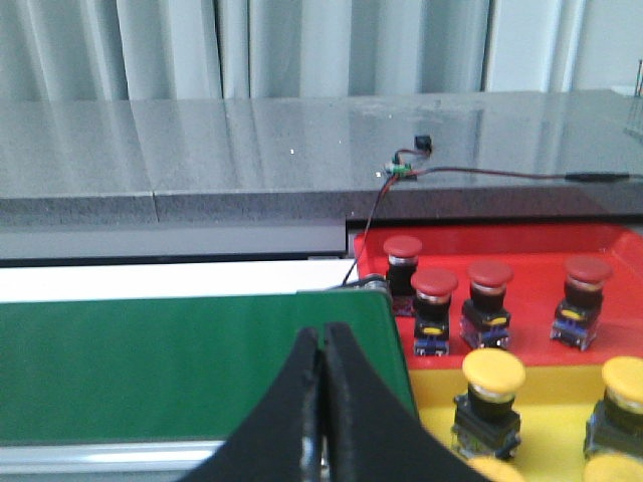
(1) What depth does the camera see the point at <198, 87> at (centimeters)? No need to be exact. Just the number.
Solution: 113
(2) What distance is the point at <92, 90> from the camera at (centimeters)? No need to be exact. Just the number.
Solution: 118
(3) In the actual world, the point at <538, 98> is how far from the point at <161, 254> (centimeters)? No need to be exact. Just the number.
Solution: 81
